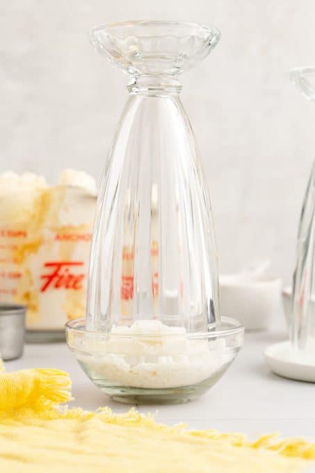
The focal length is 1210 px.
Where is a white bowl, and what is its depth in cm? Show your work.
Pixel: (251, 300)
Endpoints: (220, 292), (281, 309)
Size in pixels = sqrt((281 - 220)^2 + (309 - 292)^2) = 63 px
Physical size ≈ 4.5 cm
Distance from the camera = focal length * physical size / size in pixels = 1210 * 4.5 / 63 = 86.4 cm
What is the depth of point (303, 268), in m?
0.689
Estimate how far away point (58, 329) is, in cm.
79.8
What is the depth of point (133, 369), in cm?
58.4
